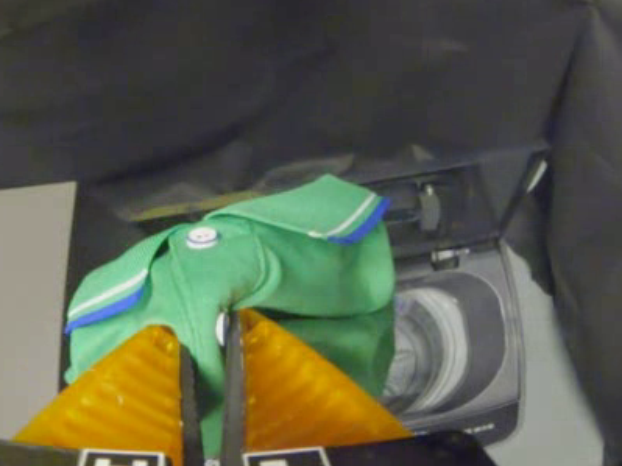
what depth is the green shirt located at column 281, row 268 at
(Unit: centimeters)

15.3

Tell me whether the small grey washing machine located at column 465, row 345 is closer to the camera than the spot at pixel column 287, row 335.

no

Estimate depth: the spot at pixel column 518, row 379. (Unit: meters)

0.533

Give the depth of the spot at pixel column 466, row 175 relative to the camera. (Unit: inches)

16.1

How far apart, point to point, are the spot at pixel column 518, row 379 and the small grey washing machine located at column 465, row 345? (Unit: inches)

3.8

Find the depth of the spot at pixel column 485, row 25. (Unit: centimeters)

72.7

